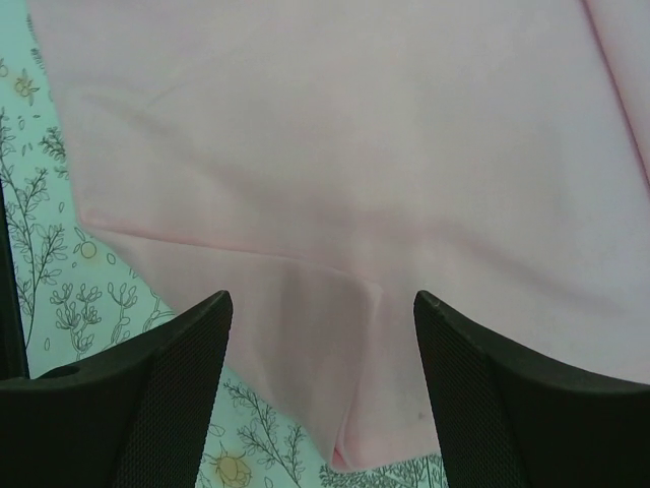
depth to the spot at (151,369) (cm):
8.2
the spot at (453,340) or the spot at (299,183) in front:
spot at (453,340)
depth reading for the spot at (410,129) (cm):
20.0
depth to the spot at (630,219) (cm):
19.4
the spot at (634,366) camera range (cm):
19.6
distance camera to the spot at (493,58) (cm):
19.6
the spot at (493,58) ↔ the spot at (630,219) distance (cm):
10.4
